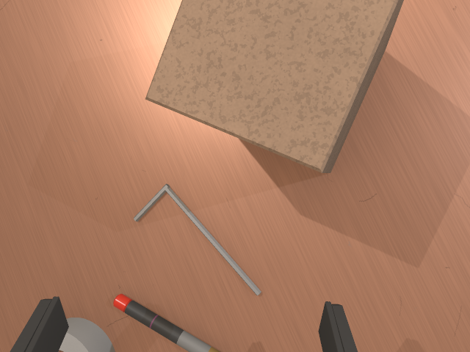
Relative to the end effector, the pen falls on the left.
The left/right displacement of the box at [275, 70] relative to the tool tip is 0.9 in right.
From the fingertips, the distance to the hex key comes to 3.8 in.
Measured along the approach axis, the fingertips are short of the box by 1.0 in.
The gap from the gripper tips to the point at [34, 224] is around 6.9 in.
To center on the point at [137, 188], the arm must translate left.
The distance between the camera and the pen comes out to 8.3 in.
